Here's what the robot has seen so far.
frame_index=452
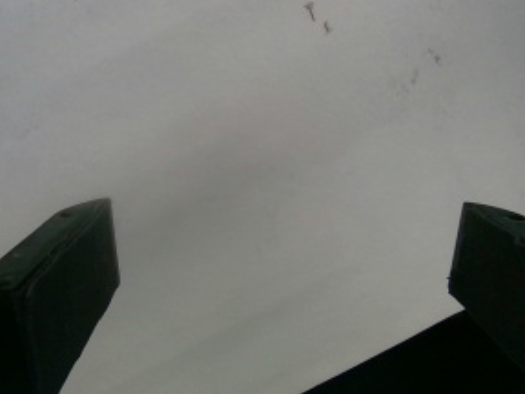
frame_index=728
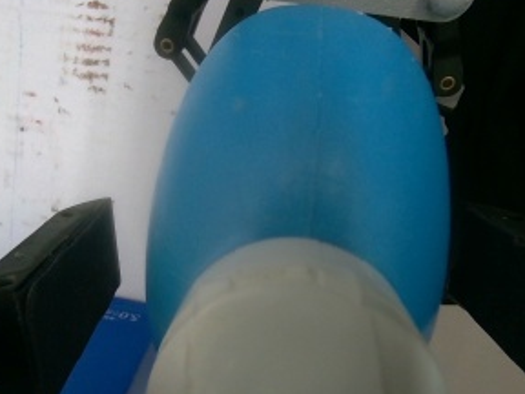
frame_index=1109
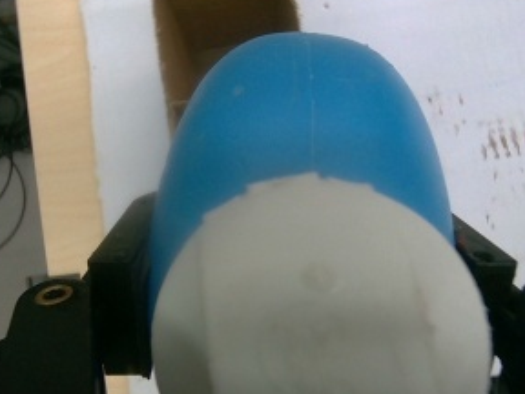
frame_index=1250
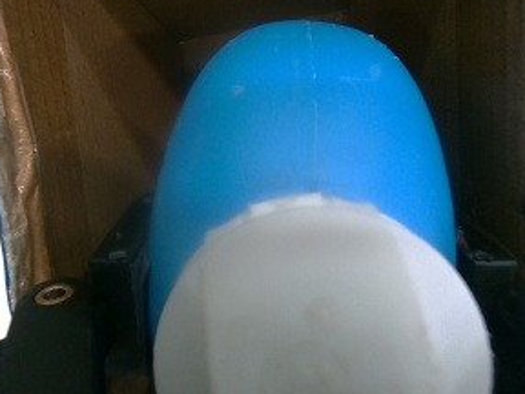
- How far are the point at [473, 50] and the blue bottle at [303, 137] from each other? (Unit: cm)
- around 3.5 centimetres
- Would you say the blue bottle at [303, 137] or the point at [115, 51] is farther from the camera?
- the point at [115, 51]
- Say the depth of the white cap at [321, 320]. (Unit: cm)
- around 5.6 centimetres
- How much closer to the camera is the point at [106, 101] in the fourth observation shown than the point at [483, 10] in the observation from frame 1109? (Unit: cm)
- 32.9 centimetres
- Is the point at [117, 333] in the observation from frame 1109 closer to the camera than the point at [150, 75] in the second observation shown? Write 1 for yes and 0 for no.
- 1
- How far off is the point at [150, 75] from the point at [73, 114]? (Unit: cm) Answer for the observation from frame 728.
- around 7.6 centimetres
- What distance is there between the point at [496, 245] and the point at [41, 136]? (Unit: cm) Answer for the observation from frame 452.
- around 16.3 centimetres
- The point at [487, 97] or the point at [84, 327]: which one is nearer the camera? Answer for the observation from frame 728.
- the point at [84, 327]
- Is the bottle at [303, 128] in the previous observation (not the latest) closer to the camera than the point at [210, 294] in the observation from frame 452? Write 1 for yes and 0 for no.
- 1
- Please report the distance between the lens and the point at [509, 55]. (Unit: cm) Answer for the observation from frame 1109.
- around 42.4 centimetres
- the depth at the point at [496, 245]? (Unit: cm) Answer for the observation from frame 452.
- around 7.7 centimetres
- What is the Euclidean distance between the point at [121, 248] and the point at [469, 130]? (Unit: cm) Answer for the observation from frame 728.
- around 33.1 centimetres
